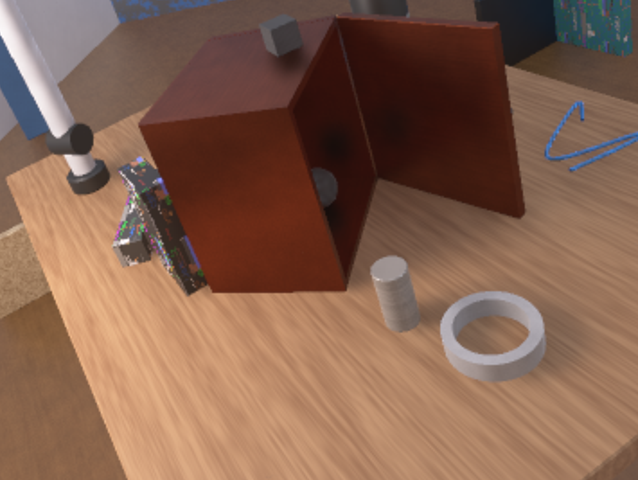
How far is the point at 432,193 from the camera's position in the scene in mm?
970

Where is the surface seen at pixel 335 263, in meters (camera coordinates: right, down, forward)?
(0.018, 0.026, 0.840)

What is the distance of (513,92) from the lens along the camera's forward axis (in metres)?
1.132

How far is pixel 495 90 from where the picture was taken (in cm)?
78.4

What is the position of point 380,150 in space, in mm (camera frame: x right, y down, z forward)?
(85, -127, 990)

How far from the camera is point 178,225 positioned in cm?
88.1

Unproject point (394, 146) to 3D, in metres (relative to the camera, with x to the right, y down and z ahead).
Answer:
(0.102, -0.128, 0.963)

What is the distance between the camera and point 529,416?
0.678 m

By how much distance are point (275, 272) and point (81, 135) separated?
52.3 centimetres

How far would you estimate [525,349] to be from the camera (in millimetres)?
706

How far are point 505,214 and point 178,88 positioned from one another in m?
0.433

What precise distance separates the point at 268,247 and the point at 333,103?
241 millimetres

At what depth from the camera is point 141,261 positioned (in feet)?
3.349

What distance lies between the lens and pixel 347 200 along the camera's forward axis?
0.997 m

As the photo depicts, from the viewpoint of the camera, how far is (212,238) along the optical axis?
862mm
